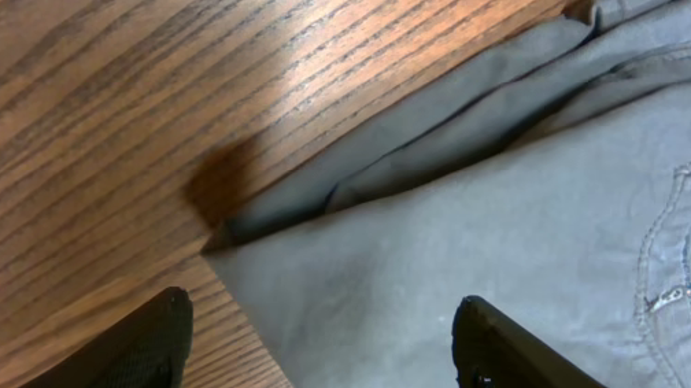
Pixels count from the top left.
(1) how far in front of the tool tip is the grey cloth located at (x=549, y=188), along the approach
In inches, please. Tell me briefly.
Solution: 3.9 inches more.
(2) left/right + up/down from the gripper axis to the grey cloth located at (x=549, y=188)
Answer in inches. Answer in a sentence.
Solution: It's 3.9 inches to the right and 1.1 inches down in the gripper's frame.
